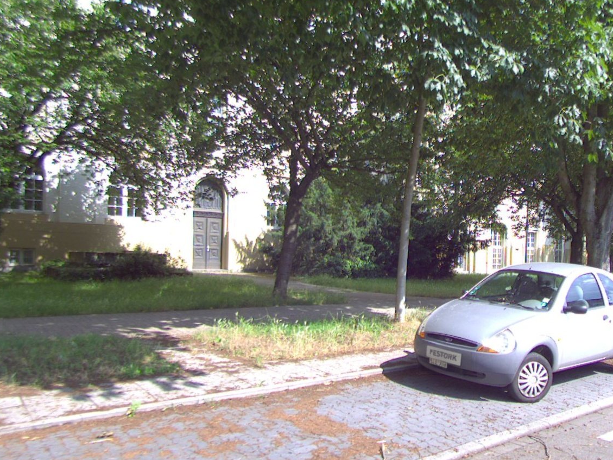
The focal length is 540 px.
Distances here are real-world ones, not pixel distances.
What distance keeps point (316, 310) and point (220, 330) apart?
141 inches

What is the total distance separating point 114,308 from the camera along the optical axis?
10.6 metres

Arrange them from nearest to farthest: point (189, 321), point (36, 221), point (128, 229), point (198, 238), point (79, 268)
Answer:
1. point (189, 321)
2. point (79, 268)
3. point (36, 221)
4. point (128, 229)
5. point (198, 238)

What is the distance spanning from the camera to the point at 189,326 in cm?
929

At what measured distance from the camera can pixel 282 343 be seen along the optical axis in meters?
7.53

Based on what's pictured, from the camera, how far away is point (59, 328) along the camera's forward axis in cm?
862

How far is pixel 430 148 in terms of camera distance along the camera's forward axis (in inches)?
654

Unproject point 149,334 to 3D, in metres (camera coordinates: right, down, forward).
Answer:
(-2.37, 1.54, 8.50)

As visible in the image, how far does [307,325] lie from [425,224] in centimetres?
1899

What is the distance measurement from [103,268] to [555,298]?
16319mm

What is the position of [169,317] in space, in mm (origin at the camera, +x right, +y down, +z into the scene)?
(-2460, 1544, 10056)

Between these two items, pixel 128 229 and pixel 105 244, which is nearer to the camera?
pixel 105 244

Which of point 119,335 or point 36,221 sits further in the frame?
point 36,221

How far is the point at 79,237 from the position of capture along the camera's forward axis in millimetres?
24405

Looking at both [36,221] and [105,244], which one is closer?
[105,244]

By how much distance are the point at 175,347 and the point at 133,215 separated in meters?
22.8

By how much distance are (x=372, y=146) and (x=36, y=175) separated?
15.8 meters

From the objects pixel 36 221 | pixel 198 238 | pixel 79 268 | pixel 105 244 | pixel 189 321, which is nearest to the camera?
pixel 189 321

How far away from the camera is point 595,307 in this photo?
615 cm

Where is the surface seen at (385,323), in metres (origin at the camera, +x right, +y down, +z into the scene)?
(1.41, 1.61, 9.50)

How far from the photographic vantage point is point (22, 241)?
2324cm

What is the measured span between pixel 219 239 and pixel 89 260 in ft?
29.8

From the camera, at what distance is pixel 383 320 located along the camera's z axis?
9779mm
